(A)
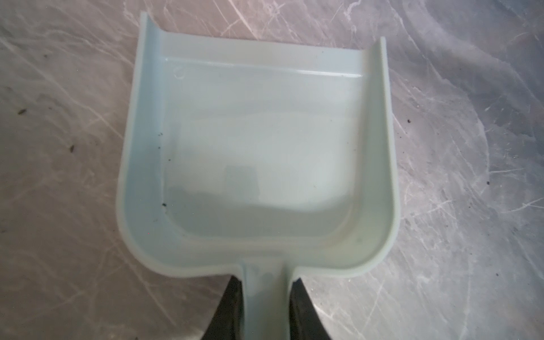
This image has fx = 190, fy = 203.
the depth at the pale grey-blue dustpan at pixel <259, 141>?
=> Estimated at 11.9 centimetres.
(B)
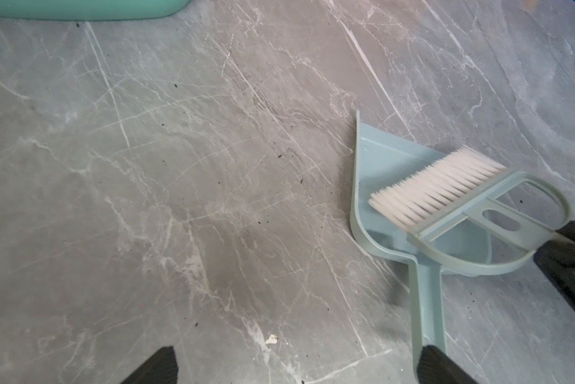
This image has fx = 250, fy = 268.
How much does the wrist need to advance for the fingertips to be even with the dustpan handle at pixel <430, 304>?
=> 6.9 centimetres or so.
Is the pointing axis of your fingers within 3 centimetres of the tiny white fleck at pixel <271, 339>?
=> No
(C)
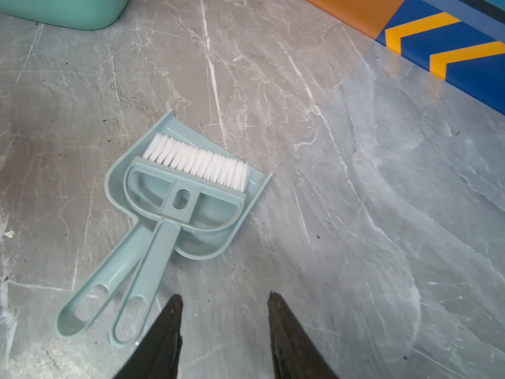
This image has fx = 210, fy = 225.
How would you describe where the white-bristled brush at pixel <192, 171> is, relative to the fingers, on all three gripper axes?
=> That's 3.1 centimetres left, 0.0 centimetres up and 13.7 centimetres forward.
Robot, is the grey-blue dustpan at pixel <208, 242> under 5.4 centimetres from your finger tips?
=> No
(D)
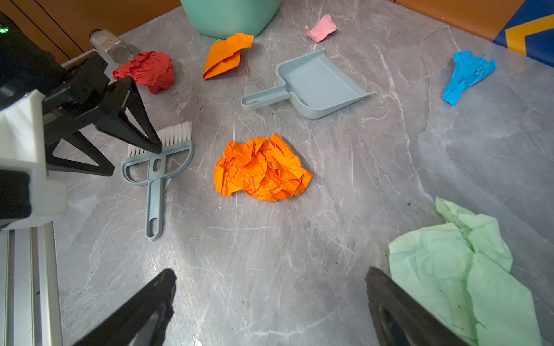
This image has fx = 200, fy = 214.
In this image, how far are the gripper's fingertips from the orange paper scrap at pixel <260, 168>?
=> 16.1 centimetres away.
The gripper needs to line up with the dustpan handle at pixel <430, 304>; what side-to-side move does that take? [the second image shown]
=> Approximately 9.3 centimetres right.
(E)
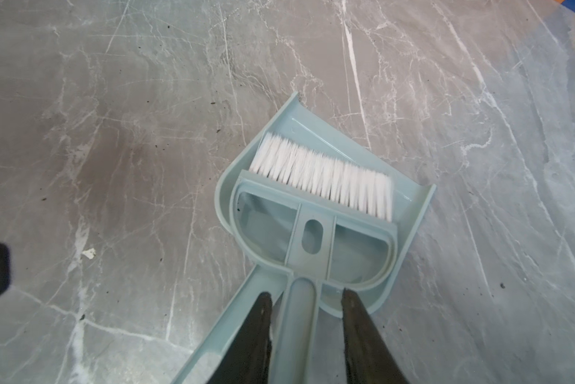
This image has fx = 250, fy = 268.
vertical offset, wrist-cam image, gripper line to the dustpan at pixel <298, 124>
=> A correction of 2.3 centimetres up.
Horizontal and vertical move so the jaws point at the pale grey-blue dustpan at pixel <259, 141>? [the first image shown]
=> Move the gripper 0.3 centimetres left and 4.7 centimetres up.
